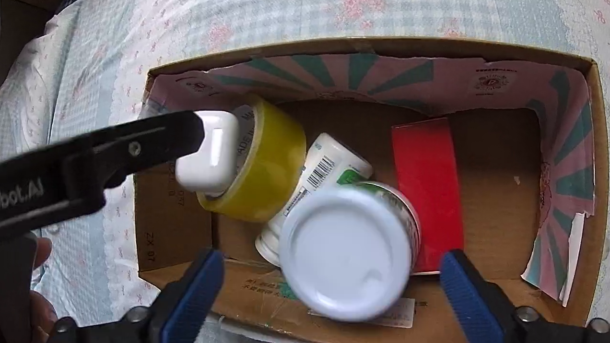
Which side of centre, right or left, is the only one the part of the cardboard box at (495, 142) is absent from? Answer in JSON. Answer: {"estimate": "left"}
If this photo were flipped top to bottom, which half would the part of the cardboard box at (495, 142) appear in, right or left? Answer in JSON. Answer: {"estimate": "right"}
